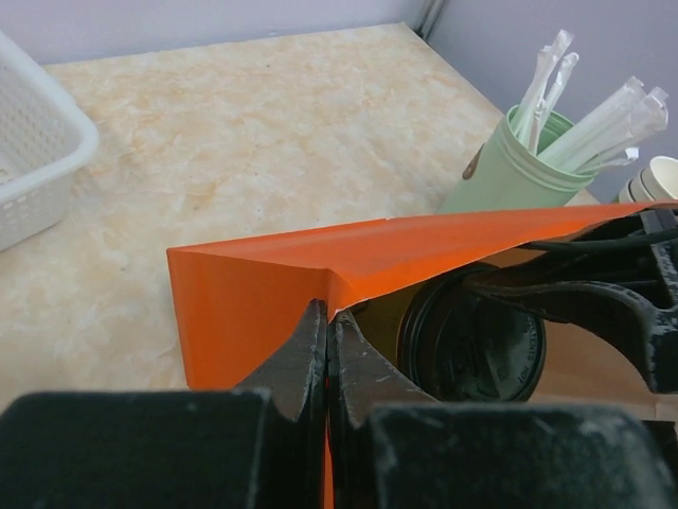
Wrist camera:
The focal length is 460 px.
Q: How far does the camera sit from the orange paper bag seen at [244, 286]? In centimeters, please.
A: 19.3cm
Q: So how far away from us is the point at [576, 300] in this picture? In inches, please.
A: 6.2in
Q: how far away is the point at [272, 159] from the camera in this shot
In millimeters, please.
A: 551mm
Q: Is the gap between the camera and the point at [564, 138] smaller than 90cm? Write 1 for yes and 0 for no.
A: 1
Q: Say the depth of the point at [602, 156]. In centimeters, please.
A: 43.9cm
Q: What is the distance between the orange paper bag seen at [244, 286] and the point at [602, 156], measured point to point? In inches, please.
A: 15.6in
